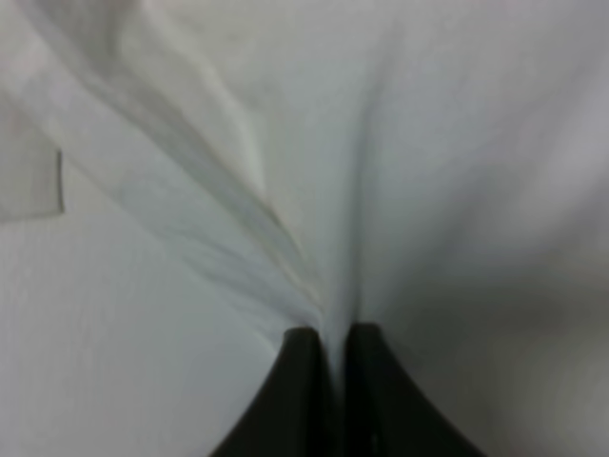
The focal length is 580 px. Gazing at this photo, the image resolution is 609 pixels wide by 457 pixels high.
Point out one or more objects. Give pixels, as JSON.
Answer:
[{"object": "shirt", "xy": [428, 143]}]

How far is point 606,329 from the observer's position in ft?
0.441

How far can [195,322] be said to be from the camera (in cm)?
14.1

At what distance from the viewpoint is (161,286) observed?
5.58 inches

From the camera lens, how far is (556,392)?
134mm

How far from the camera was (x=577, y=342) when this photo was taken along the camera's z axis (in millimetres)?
135
